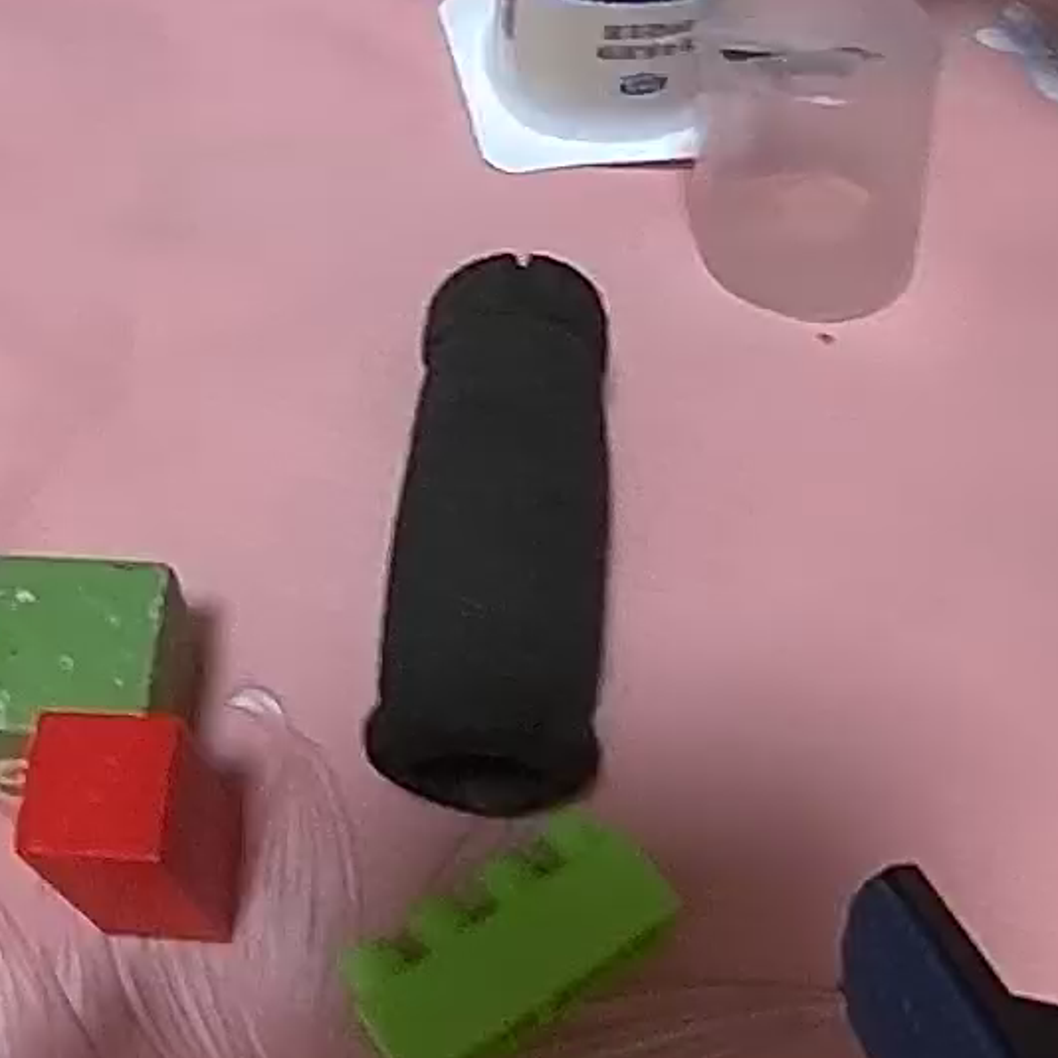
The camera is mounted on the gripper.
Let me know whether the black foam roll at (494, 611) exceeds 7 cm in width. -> No.
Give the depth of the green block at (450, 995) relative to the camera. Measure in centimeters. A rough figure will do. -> 15 cm.
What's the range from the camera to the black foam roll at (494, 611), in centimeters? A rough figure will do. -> 17 cm.
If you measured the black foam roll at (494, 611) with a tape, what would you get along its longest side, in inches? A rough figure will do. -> 3 in.
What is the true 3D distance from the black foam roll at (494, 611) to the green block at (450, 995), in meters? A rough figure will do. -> 0.05 m.
